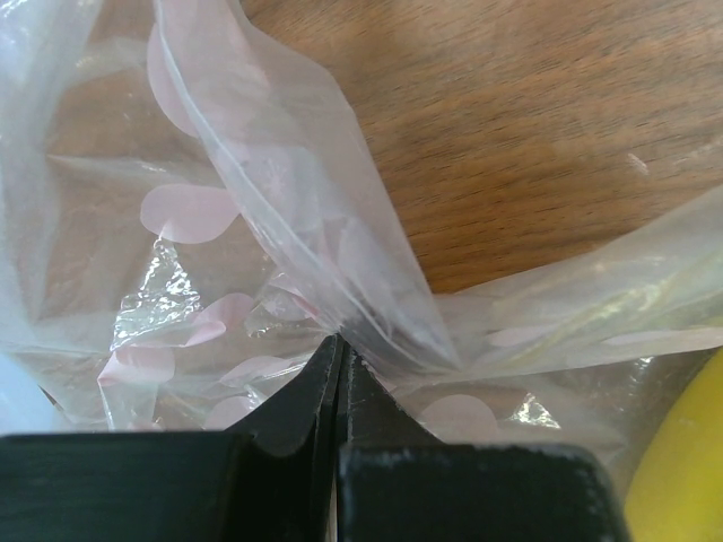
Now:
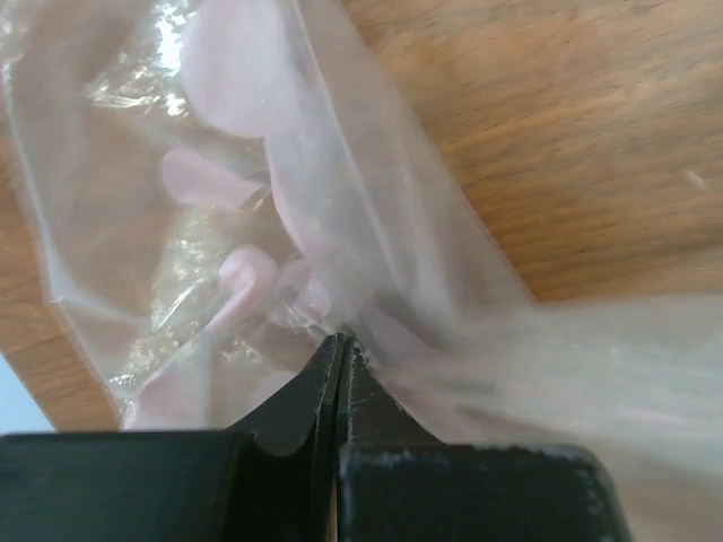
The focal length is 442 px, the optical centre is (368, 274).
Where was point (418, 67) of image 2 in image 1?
[356, 37]
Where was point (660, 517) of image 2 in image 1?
hidden
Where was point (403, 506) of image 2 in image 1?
on the gripper
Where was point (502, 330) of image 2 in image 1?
[447, 310]
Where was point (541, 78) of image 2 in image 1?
[481, 51]
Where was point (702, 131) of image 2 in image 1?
[644, 112]
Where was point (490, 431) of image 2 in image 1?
[437, 409]
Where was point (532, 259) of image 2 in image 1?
[476, 240]
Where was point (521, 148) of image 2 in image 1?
[462, 125]
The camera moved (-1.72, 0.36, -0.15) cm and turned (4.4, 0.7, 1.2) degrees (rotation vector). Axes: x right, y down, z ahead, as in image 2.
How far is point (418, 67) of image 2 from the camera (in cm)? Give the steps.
Same point in image 1: (356, 37)
Lens distortion: small
Without the rotation = (356, 37) rotated by (-4.4, -0.7, -1.2) degrees = (347, 79)
Disparity in x = 347 − 418 = -71 px
Pixels from centre = 347 − 368 = -21 px
Depth = (focal length × move right − pixels from centre × move ahead) / disparity = (442 × (-1.72) − (-21) × (-0.15)) / (-71) = (-760.24 − 3.15) / (-71) = -763.39 / (-71) = 10.8 cm
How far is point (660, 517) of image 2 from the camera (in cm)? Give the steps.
Same point in image 1: hidden, so can't triangulate
Depth by eye ≈ 13.8 cm
